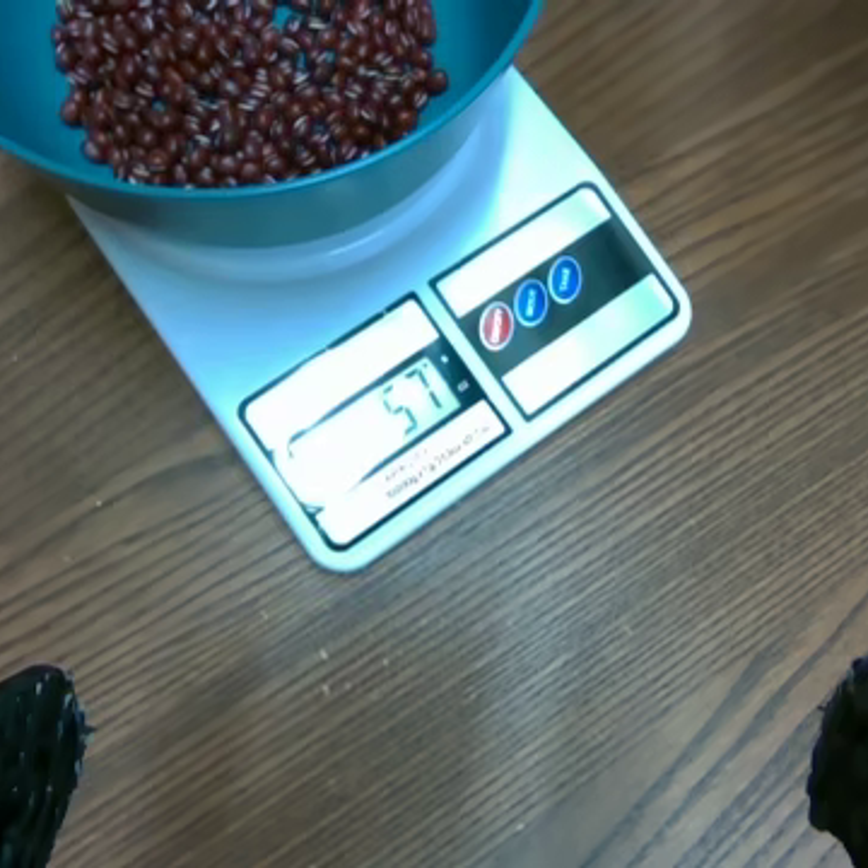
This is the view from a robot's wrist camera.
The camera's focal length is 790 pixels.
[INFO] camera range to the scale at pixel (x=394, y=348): 9.8 in
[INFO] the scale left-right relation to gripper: left
